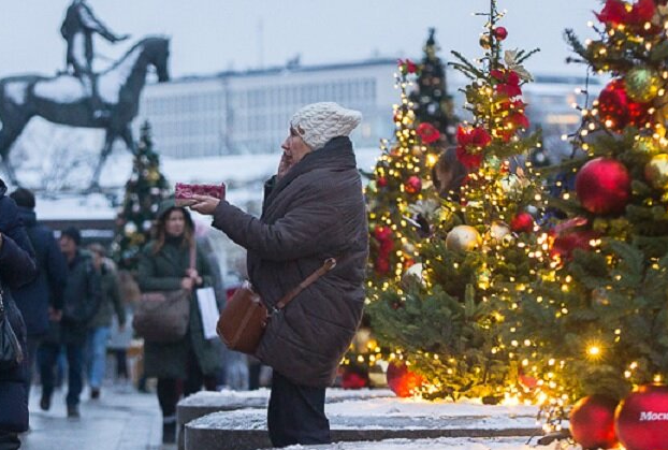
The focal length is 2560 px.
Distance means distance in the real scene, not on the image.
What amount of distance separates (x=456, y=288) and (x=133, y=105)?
4286 cm

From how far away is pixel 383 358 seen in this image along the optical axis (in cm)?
1473

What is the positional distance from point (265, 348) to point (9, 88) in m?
48.5

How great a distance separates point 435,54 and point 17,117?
1019 centimetres

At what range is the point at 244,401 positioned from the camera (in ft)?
42.5

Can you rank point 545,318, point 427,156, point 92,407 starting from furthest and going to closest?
point 92,407 > point 427,156 > point 545,318

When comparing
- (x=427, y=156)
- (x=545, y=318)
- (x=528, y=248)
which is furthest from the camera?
(x=427, y=156)

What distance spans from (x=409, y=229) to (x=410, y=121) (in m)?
2.05

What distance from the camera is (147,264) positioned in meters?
19.4

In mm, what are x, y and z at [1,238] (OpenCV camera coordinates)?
(-1339, 57, 10292)

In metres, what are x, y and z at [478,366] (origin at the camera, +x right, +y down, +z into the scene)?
(0.68, 0.67, 12.25)

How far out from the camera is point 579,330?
8196 mm

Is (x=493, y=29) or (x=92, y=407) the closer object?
(x=493, y=29)

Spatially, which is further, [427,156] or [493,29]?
[427,156]

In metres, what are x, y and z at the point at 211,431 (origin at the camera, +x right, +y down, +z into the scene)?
(-0.49, 0.82, 10.26)

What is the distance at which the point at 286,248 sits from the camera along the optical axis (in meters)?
9.26

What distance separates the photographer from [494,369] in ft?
40.0

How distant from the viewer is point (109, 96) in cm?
5538

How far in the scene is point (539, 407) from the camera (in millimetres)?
9007

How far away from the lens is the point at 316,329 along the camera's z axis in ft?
30.8

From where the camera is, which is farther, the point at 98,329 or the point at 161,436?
the point at 98,329

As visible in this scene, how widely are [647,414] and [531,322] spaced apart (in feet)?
1.86

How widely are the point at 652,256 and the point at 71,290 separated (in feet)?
59.4
